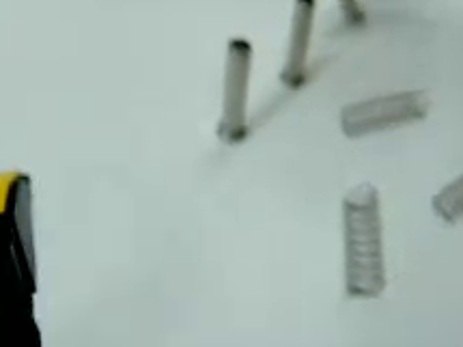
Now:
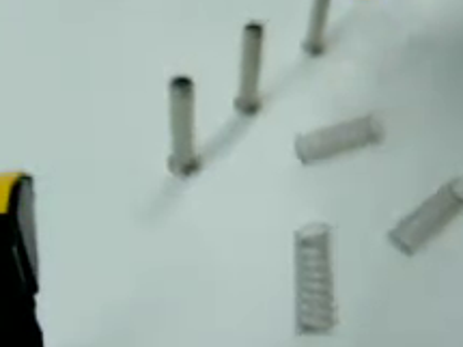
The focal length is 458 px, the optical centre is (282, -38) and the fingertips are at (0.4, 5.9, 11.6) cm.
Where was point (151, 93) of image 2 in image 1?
[198, 65]
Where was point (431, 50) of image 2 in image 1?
out of view
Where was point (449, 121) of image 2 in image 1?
out of view
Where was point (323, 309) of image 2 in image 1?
[373, 271]
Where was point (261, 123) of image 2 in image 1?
[307, 95]
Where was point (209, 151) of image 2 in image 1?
[258, 120]
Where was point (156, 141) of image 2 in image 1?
[204, 109]
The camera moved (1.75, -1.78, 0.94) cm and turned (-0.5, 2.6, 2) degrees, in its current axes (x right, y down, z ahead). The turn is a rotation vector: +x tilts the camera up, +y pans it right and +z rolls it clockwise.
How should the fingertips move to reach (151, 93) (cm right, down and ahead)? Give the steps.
Match in image 1: (198, 65)
Lens distortion: too large to triangulate
Depth ~ 26.8 cm
Right of the camera ~ -8.1 cm
Down from the camera ~ 8.1 cm
From the fingertips = (right, down, depth) - fingertips = (-8.1, 8.1, 26.8) - (0.4, 5.9, 11.6) = (-8.5, 2.2, 15.2) cm
If I closed now, would that point be between the fingertips? no
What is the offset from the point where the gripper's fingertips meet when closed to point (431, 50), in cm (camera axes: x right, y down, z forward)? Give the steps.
Match in image 1: out of view, so can't triangulate
Depth ~ 34.9 cm
Right of the camera ~ 12.0 cm
Down from the camera ~ 7.0 cm
From the fingertips = (right, down, depth) - fingertips = (12.0, 7.0, 34.9) - (0.4, 5.9, 11.6) = (11.6, 1.1, 23.3) cm
If I closed now, would that point be between the fingertips? no
